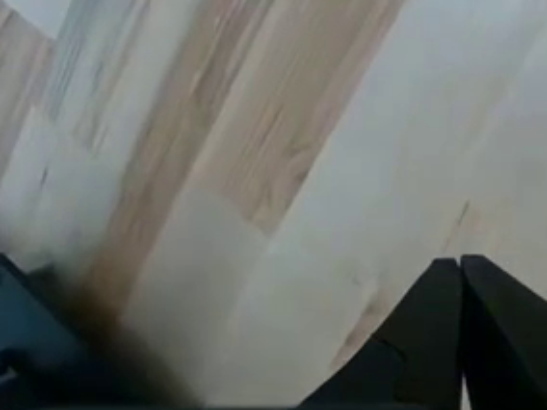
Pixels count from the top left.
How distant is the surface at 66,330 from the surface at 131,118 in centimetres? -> 8.7cm
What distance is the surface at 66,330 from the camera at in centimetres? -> 26.7cm
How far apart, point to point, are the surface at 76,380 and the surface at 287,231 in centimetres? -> 10.7cm
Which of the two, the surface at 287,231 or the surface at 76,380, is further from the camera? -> the surface at 76,380
